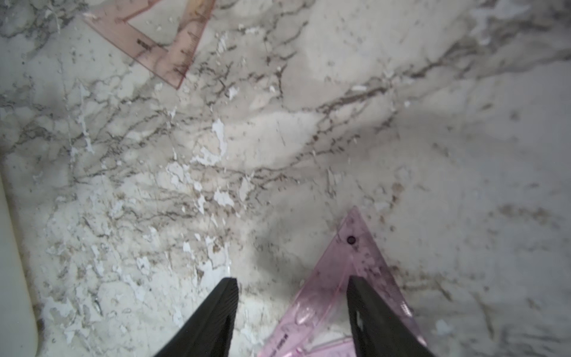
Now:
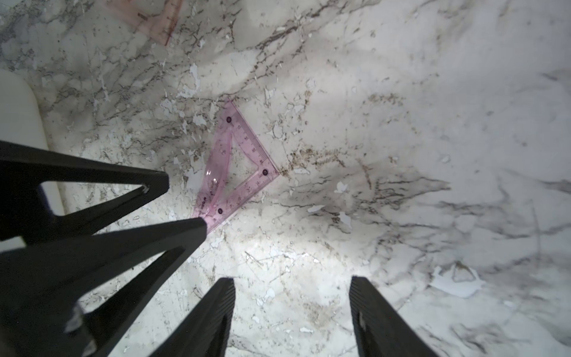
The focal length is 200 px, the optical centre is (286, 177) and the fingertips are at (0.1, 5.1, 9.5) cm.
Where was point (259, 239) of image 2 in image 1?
out of view
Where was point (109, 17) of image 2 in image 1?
[95, 39]
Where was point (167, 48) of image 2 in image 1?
[179, 93]
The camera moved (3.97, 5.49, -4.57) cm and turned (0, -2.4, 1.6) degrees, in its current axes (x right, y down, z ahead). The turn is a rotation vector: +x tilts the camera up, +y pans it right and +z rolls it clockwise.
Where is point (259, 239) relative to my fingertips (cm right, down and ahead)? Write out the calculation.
Same point in image 1: out of view, so can't triangulate
Estimated depth ≈ 15.3 cm
Right of the camera ≈ -2.1 cm
Down from the camera ≈ 4.5 cm
Offset = (right, down, depth) − fingertips = (-2.1, 4.5, 15.3) − (0.1, 5.1, 9.5) = (-2.2, -0.6, 5.8) cm
Is that point where the fingertips would close? no
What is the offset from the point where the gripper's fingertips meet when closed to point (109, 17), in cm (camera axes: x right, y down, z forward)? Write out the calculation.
Same point in image 1: (95, 39)
Lens distortion: small, but non-square pixels can throw off triangulation
Estimated depth ≈ 18.0 cm
Right of the camera ≈ -16.0 cm
Down from the camera ≈ -13.5 cm
Offset = (right, down, depth) − fingertips = (-16.0, -13.5, 18.0) − (0.1, 5.1, 9.5) = (-16.1, -18.6, 8.5) cm
Is that point where the fingertips would close? no
